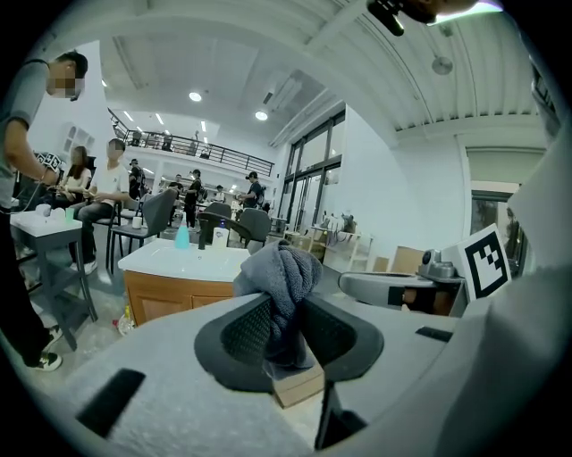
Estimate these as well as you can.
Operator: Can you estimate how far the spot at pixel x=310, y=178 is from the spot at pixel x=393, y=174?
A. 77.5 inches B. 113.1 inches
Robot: B.
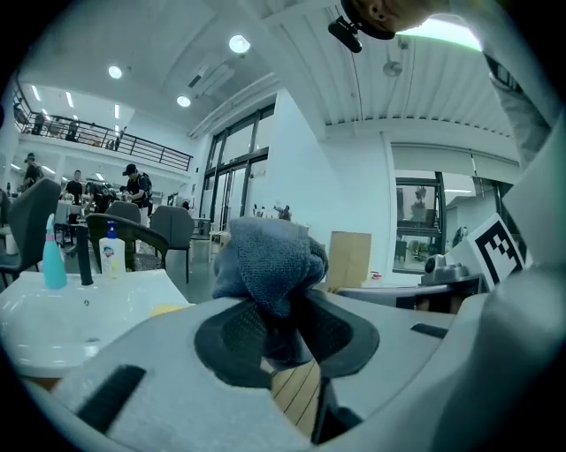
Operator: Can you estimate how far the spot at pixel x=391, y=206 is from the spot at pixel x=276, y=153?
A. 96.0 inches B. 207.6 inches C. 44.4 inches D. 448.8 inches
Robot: A.
